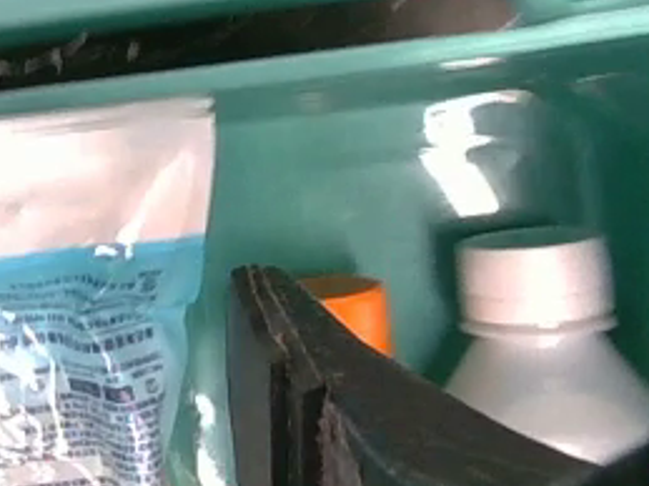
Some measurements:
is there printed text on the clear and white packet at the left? yes, on its lower part
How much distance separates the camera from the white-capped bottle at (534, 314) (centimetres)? 21.0
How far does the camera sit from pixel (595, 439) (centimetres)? 20.6
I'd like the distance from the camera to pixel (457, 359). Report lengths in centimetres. 24.6
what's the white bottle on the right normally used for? holding liquid
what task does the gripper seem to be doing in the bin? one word picking
